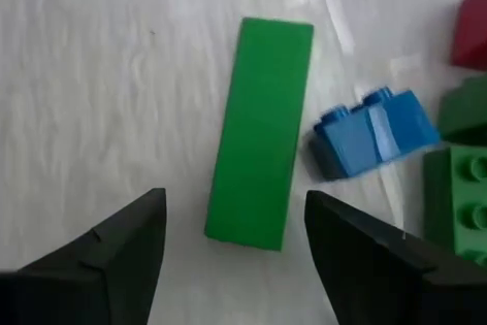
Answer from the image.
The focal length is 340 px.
Input: Assess: is the long green block at (247,215) narrow enough for a finger spread of 1.4 centimetres?
Output: No.
Input: The long green block at (247,215) stays where it is. Does the blue block at (366,134) need to move up or down in the image to get there?
Output: down
Input: To bring the long green block at (247,215) to the blue block at (366,134), should the robot move it toward the left or the right side of the image?
Output: right
